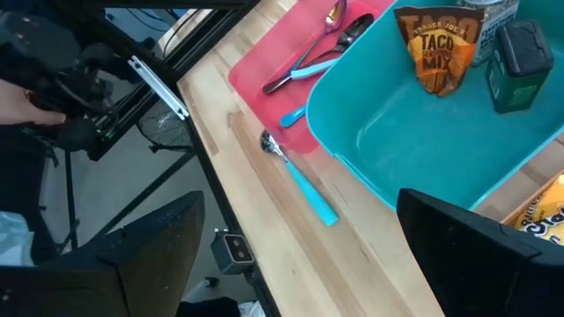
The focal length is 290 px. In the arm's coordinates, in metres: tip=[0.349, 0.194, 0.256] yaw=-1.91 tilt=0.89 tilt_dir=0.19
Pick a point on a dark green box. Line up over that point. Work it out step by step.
Dark green box: at (520, 53)
Going straight down, the gripper lands at: (416, 246)
Gap right in the image ≈ 0.123 m
Gap up in the image ≈ 0.157 m
Image right, in the arm's axes = (cos(yaw), sin(yaw)) = (cos(-1.91), sin(-1.91)) = (-0.333, -0.943)
Image up, in the arm's axes = (-sin(yaw), cos(yaw)) = (0.943, -0.333)
Move = gap right × image right + gap up × image up = 0.123 × (-0.333, -0.943) + 0.157 × (0.943, -0.333) = (0.107, -0.168) m
Goal = tip + move = (0.349, 0.194) + (0.107, -0.168) = (0.456, 0.026) m
Distance to move = √(0.107² + (-0.168)²) = 0.199 m
Lined up already (within 0.02 m)? 0.199 ≥ 0.02, so no
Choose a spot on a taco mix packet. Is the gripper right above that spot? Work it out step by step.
Taco mix packet: at (438, 48)
Going straight down, the gripper lands at: (416, 246)
Gap right in the image ≈ 0.064 m
Gap up in the image ≈ 0.198 m
Image right, in the arm's axes = (cos(yaw), sin(yaw)) = (cos(-1.91), sin(-1.91)) = (-0.333, -0.943)
Image up, in the arm's axes = (-sin(yaw), cos(yaw)) = (0.943, -0.333)
Move = gap right × image right + gap up × image up = 0.064 × (-0.333, -0.943) + 0.198 × (0.943, -0.333) = (0.165, -0.126) m
Goal = tip + move = (0.349, 0.194) + (0.165, -0.126) = (0.514, 0.068) m
Distance to move = √(0.165² + (-0.126)²) = 0.208 m
Lined up (within 0.02 m)? 0.208 ≥ 0.02, so no
